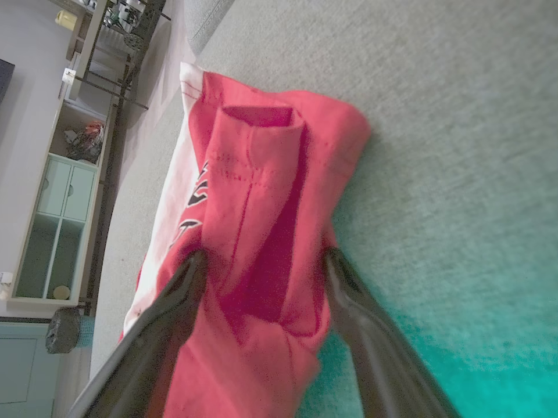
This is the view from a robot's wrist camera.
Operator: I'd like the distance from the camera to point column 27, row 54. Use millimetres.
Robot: about 2105 mm
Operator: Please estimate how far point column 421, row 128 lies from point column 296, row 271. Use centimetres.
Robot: about 6.0 cm
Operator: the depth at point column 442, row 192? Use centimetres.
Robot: about 8.4 cm
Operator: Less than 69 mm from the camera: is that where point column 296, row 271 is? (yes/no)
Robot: no
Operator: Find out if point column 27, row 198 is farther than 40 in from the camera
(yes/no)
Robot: yes
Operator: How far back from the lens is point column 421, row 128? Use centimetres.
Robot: about 9.2 cm
